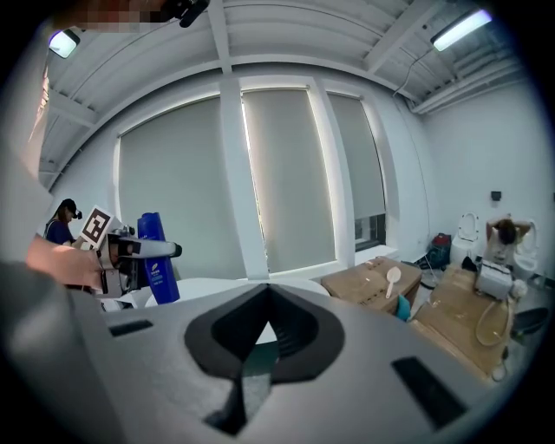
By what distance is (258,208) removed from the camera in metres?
1.205

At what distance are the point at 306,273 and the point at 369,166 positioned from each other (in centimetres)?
143.6

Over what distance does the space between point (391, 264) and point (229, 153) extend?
1645 mm

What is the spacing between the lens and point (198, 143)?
1.052 metres

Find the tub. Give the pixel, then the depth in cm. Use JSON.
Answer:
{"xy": [216, 285], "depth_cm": 103.5}

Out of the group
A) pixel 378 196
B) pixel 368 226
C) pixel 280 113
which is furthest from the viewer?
pixel 368 226

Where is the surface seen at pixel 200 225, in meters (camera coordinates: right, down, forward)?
(-0.691, 0.034, 1.142)

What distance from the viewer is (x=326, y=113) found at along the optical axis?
100.0 centimetres

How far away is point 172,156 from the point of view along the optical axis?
40.50 inches

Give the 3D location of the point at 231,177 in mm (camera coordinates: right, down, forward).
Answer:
(-343, -360, 1011)

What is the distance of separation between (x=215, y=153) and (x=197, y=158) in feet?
0.604

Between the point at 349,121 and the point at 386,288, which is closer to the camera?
the point at 386,288

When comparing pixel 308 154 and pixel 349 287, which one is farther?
pixel 308 154

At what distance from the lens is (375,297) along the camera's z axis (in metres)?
0.601

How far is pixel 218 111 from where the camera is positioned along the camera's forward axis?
1.034m

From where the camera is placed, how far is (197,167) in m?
1.081

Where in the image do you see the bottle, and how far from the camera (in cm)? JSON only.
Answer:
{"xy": [162, 279], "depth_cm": 16.7}

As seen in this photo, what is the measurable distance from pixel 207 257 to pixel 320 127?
1.732 meters

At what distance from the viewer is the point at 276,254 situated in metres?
1.285
